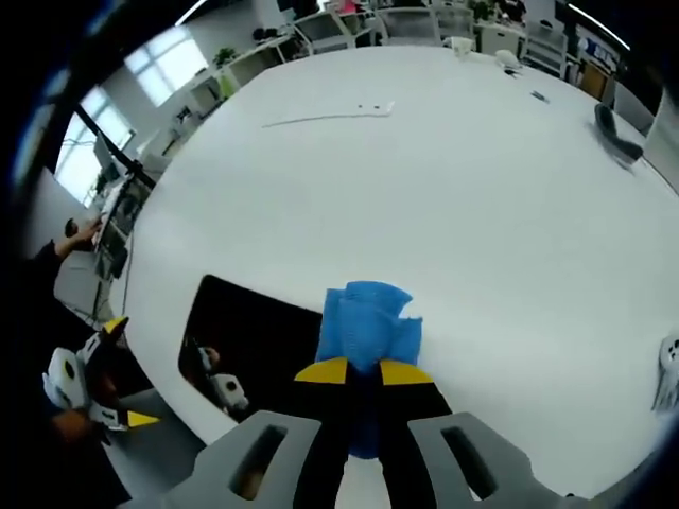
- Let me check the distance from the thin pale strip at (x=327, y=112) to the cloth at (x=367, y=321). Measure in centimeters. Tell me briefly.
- Close to 42.4 centimeters.
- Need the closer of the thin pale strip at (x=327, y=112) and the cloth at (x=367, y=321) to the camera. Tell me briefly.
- The cloth sits closer.
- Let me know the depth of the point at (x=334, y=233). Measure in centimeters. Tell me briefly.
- Its depth is about 25.1 centimeters.
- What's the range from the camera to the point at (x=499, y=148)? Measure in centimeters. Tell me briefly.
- Approximately 25.3 centimeters.
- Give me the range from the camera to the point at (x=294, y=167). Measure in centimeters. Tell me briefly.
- 31.9 centimeters or so.
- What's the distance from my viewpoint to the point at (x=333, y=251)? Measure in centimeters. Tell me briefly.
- It's 24.2 centimeters away.
